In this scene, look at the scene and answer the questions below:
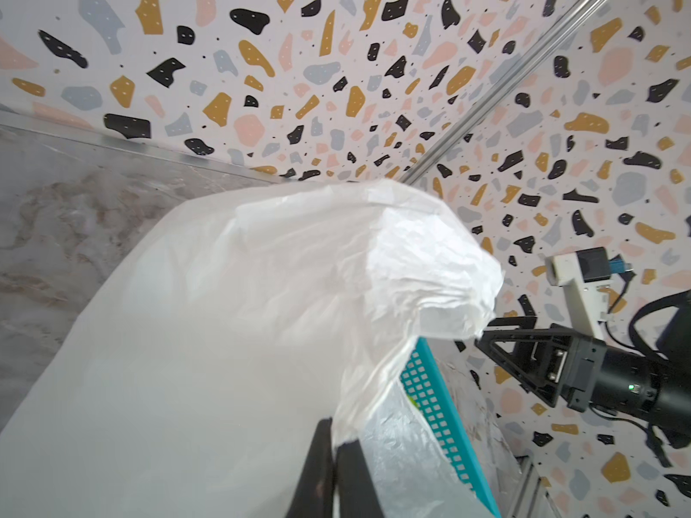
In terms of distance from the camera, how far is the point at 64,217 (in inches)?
12.28

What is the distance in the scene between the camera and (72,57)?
0.339 metres

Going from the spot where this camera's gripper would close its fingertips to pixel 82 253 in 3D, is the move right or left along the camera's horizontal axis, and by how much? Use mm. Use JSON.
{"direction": "left", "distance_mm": 279}

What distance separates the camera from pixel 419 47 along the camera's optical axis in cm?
54.3

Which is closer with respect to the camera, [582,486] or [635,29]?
[635,29]

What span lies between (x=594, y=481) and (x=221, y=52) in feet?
3.473

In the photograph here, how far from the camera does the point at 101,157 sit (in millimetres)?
376

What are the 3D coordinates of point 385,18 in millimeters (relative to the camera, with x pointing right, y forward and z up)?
(61, 471, 348)

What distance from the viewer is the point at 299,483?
6.5cm

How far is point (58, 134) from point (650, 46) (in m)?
0.987

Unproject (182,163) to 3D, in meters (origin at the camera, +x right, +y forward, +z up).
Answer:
(-0.259, 0.463, 0.140)

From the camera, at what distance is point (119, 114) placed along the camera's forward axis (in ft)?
1.340

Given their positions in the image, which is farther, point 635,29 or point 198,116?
point 635,29

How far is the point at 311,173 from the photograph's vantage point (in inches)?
27.16

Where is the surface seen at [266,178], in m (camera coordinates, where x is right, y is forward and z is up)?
(-0.164, 0.602, 0.153)

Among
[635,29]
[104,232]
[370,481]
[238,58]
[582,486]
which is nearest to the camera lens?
[370,481]

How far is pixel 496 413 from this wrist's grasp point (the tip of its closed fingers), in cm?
83.9

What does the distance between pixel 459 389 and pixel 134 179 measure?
0.733 metres

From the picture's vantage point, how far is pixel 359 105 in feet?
1.936

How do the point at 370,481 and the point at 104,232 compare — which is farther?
the point at 104,232

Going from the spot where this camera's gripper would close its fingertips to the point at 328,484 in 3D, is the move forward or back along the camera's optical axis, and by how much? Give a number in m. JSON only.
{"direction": "back", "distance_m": 0.025}

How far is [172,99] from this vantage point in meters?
0.426

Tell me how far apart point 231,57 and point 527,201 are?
682mm

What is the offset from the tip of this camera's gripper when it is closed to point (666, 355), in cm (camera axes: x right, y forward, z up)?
(29.5, 17.5, -2.6)

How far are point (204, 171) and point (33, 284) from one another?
0.271 meters

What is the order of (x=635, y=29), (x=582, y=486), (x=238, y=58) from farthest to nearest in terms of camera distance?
(x=582, y=486) → (x=635, y=29) → (x=238, y=58)

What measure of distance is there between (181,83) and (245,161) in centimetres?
17.0
